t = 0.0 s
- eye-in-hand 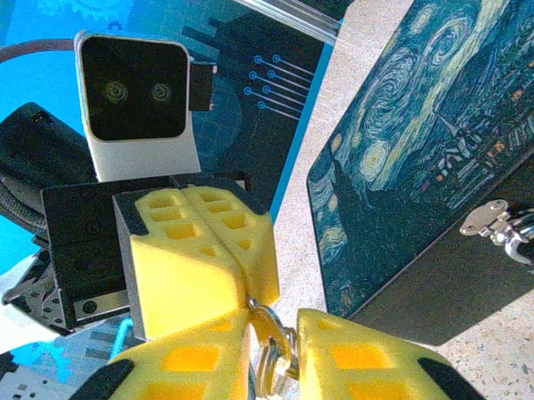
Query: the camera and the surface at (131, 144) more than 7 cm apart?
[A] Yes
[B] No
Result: [A]
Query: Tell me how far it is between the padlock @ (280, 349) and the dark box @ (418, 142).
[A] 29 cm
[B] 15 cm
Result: [B]
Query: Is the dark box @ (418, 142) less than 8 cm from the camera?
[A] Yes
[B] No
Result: [B]
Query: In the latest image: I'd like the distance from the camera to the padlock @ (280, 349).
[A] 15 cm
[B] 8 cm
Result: [B]
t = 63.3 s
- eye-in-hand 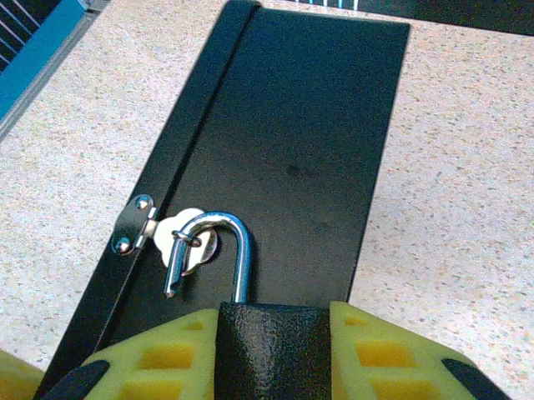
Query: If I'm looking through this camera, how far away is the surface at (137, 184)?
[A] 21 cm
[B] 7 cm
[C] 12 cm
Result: [C]
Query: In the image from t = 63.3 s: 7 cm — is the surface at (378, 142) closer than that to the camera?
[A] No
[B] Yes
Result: [A]
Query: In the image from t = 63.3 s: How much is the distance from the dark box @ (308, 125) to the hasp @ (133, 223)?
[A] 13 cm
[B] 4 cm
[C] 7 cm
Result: [C]
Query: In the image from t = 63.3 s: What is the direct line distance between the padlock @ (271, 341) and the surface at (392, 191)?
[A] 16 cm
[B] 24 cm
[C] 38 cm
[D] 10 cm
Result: [B]
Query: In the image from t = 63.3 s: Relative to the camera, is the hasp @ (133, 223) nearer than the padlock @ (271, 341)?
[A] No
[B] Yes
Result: [A]
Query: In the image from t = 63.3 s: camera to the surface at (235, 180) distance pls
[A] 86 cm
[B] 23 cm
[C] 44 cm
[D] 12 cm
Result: [D]
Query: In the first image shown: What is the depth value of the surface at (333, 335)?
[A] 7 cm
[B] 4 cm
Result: [A]
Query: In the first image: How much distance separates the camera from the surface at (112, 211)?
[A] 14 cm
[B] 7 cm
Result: [A]
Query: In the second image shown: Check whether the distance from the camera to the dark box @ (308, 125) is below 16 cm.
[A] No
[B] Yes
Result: [B]
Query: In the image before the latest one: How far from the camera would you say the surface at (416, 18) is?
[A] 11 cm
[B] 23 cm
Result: [B]
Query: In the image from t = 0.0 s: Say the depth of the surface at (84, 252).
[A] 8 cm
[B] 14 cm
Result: [B]
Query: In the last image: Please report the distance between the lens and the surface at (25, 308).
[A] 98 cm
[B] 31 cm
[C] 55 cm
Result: [B]
